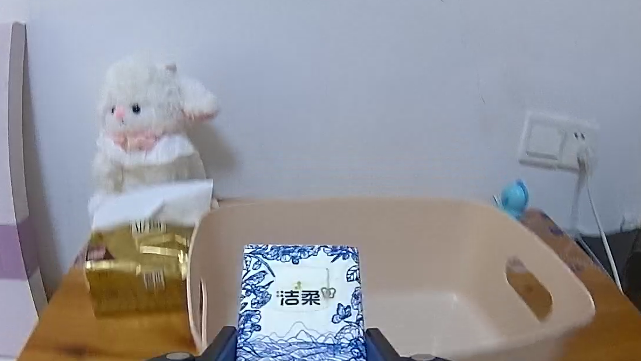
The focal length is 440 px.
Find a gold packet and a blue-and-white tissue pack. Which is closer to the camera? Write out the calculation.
Gold packet: pixel (134, 264), depth ≈ 40.3 cm
Blue-and-white tissue pack: pixel (300, 322), depth ≈ 15.1 cm
Depths: 15.1 < 40.3
Closer: blue-and-white tissue pack
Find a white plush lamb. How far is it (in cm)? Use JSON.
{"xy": [147, 106], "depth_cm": 49.1}
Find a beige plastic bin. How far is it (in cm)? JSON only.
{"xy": [439, 294], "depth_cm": 47.2}
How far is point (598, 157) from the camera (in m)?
0.69
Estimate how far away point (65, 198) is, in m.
0.65
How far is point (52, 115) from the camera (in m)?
0.58
